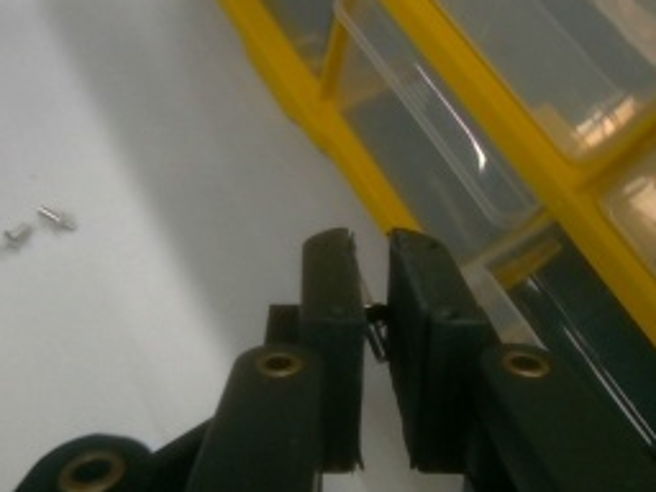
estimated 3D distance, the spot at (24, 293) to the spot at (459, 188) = 19.4 cm
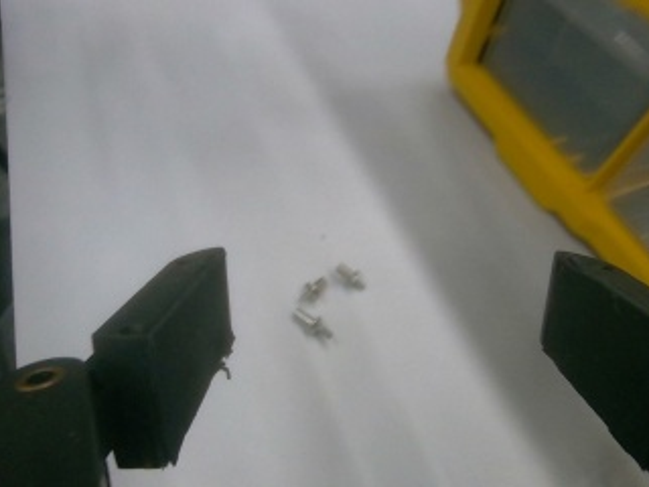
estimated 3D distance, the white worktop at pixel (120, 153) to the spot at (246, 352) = 13.7 cm
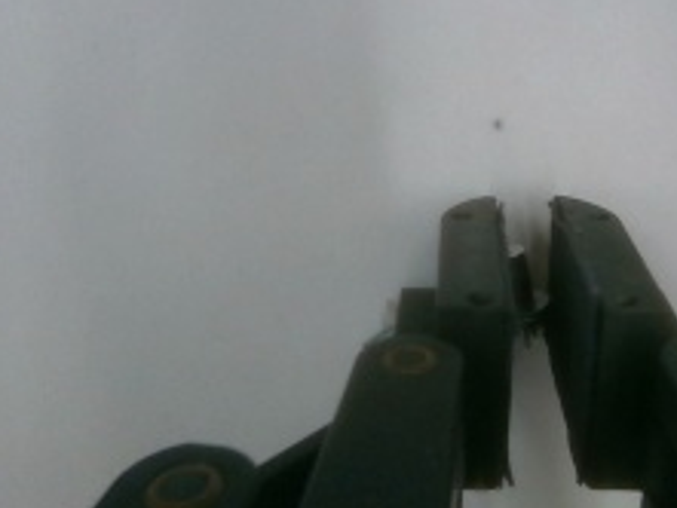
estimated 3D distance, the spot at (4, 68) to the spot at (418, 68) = 6.8 cm
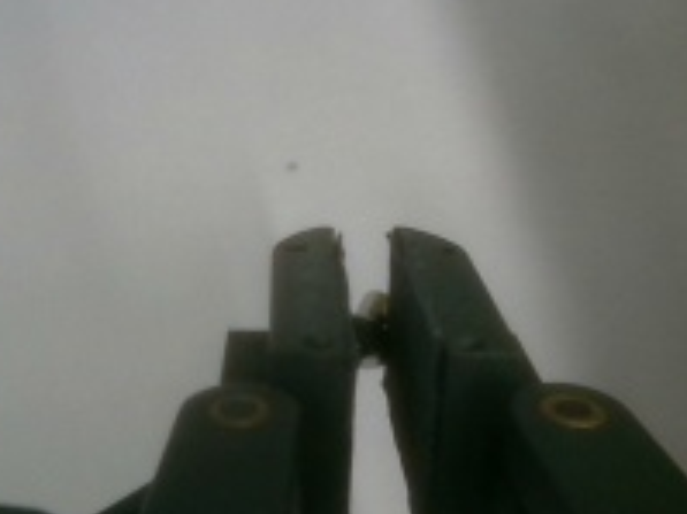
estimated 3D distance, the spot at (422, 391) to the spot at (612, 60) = 11.4 cm
